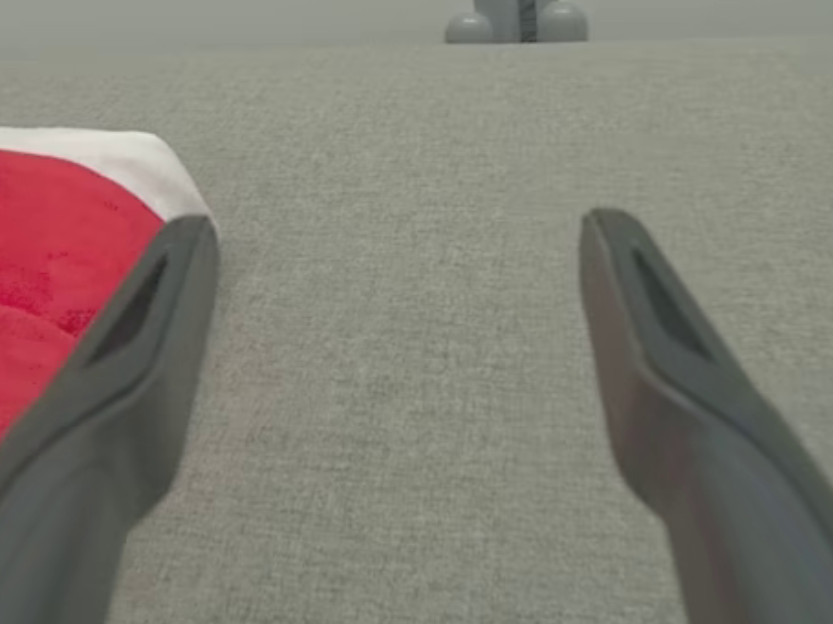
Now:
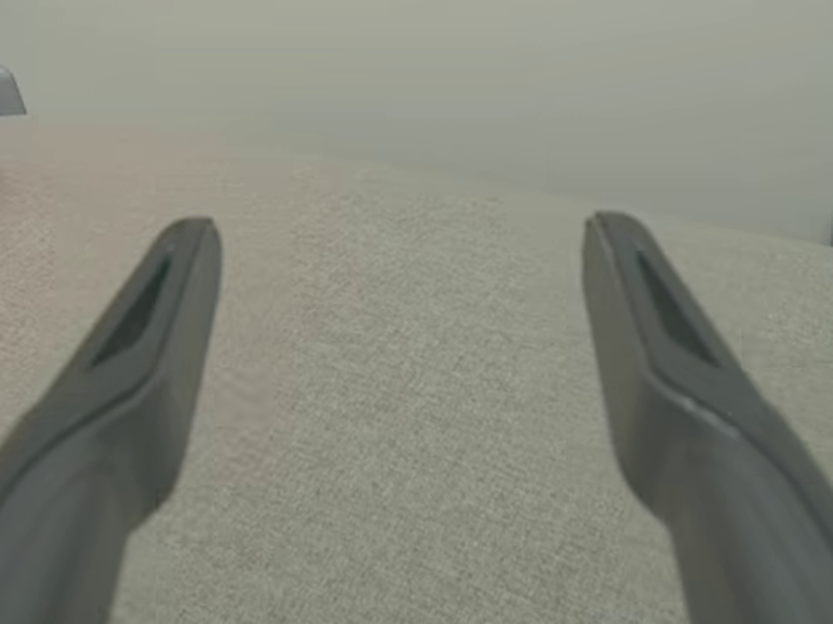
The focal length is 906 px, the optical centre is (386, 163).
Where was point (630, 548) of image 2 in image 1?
hidden
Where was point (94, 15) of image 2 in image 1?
out of view
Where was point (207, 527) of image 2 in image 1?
out of view
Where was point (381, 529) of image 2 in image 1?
out of view
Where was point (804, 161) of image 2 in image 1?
out of view
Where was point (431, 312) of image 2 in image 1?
out of view
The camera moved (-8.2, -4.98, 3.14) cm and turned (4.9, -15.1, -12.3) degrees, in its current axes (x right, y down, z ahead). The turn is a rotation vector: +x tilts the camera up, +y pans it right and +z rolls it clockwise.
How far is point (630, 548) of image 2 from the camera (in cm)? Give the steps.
In image 1: hidden, so can't triangulate
Estimated depth ≈ 26.6 cm
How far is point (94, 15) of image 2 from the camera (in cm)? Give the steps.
In image 1: out of view, so can't triangulate
Estimated depth ≈ 99.8 cm
